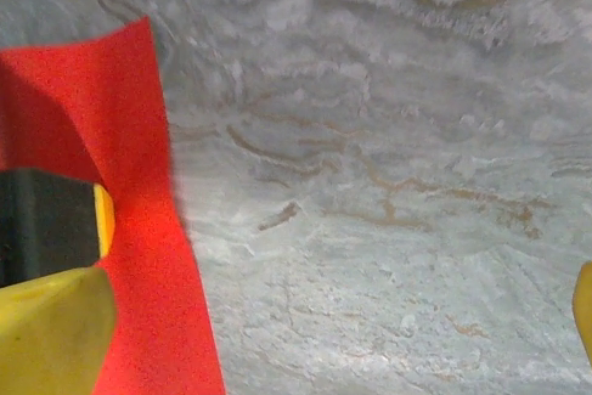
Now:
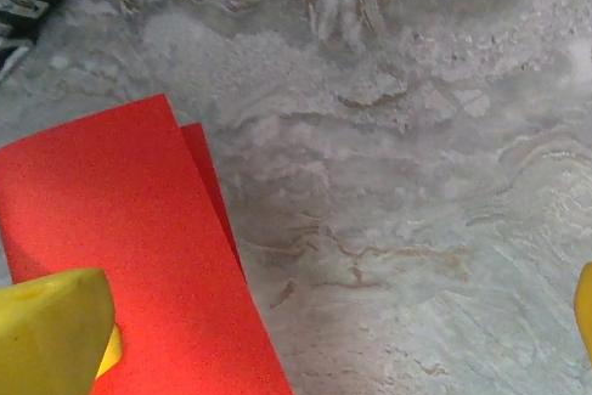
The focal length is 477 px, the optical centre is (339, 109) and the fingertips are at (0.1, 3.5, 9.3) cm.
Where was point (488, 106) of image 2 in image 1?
out of view
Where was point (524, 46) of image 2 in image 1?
out of view
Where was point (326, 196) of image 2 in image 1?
[362, 108]
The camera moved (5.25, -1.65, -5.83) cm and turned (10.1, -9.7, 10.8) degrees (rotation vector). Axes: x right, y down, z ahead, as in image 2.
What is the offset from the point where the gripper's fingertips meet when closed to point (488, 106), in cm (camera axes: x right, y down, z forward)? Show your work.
In image 1: out of view, so can't triangulate
Depth by eye ~ 20.4 cm
Right of the camera = (x - centre x) * depth / focal length = (488 - 339) * 20.4 / 477 = 6.4 cm
Down from the camera = (y - centre y) * depth / focal length = (106 - 109) * 20.4 / 477 = -0.1 cm
From the fingertips = (right, down, depth) - fingertips = (6.4, -0.1, 20.4) - (0.1, 3.5, 9.3) = (6.3, -3.6, 11.1) cm
Would the fingertips close on that exact spot? no
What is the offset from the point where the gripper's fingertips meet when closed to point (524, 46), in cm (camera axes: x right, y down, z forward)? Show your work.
In image 1: out of view, so can't triangulate
Depth by eye ~ 19.7 cm
Right of the camera = (x - centre x) * depth / focal length = (524 - 339) * 19.7 / 477 = 7.6 cm
Down from the camera = (y - centre y) * depth / focal length = (46 - 109) * 19.7 / 477 = -2.6 cm
From the fingertips = (right, down, depth) - fingertips = (7.6, -2.6, 19.7) - (0.1, 3.5, 9.3) = (7.5, -6.1, 10.4) cm
Would the fingertips close on that exact spot? no
